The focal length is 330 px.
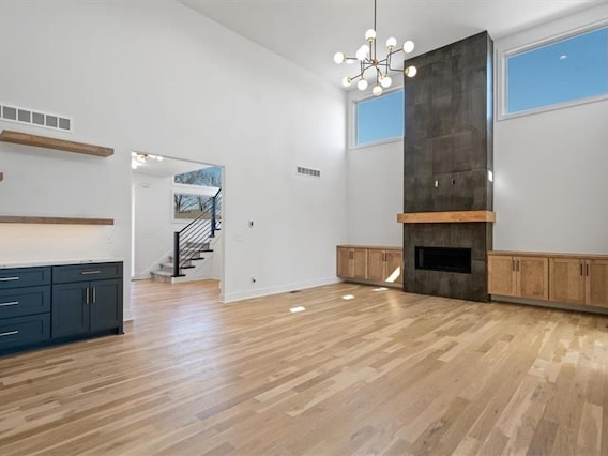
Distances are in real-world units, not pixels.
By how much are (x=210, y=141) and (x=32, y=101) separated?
2485 millimetres

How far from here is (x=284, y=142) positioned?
7227 mm

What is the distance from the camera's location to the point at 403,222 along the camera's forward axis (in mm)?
7125

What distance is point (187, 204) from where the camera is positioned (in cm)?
1111

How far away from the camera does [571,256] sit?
17.3ft

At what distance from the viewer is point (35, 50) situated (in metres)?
4.05

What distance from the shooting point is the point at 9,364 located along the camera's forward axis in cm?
323

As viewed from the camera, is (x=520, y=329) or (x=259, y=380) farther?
(x=520, y=329)

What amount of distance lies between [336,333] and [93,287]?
9.92 feet

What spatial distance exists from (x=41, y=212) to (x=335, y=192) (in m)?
6.07

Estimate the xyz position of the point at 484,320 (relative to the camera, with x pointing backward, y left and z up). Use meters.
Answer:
(-4.90, -2.67, -1.37)

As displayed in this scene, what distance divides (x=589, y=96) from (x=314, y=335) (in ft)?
19.6

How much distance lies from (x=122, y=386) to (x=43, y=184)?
287cm

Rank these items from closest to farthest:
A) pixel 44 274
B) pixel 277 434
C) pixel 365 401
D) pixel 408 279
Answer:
1. pixel 277 434
2. pixel 365 401
3. pixel 44 274
4. pixel 408 279

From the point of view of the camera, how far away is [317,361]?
3.29 metres

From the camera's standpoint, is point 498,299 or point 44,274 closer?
point 44,274

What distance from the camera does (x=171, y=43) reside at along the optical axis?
211 inches

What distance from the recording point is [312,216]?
7883 mm

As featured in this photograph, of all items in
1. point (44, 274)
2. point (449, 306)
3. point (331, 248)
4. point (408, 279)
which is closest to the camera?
point (44, 274)

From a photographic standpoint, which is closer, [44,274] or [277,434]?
[277,434]

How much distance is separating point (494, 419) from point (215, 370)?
2265mm

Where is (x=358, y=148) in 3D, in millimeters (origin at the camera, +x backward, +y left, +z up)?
(-8633, -1409, 2078)

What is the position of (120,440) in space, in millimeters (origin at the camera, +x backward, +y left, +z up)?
(-2020, 1119, -1295)
